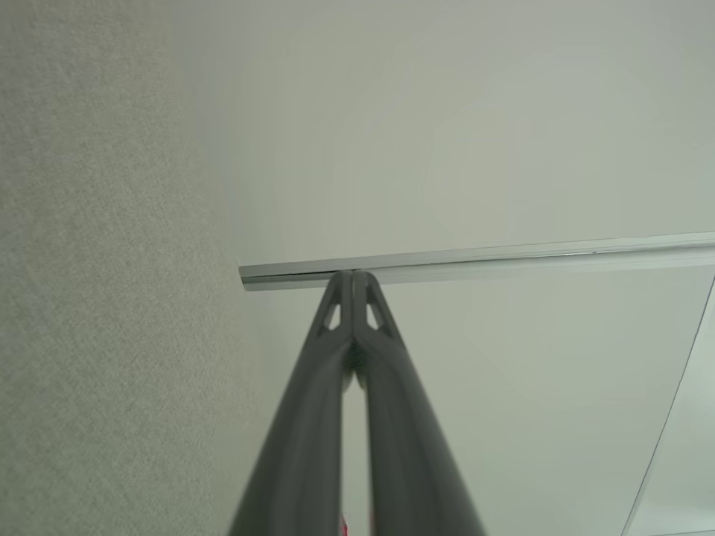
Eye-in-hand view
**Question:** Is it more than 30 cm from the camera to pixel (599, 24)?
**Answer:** yes

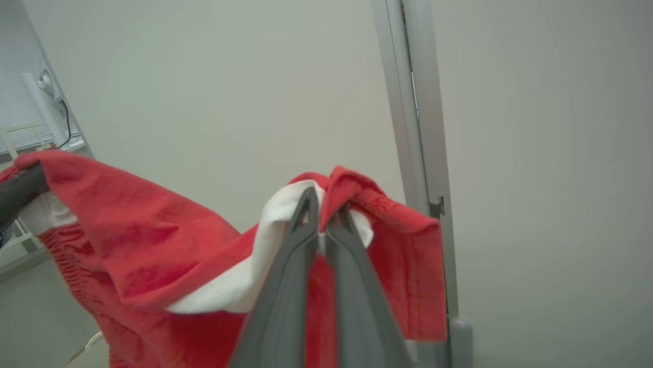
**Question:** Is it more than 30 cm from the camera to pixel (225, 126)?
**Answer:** yes

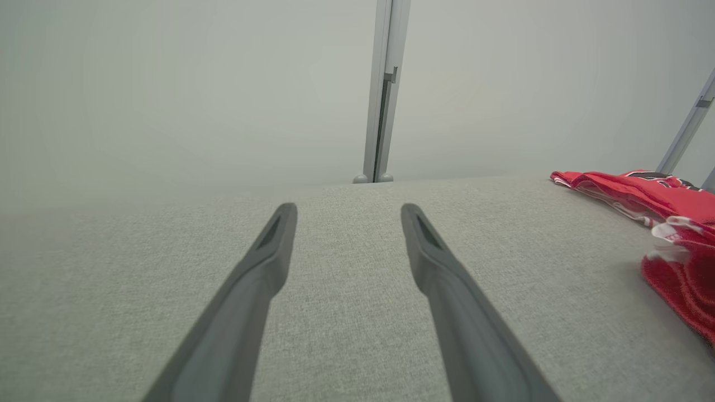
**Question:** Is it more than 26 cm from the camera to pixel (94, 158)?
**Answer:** yes

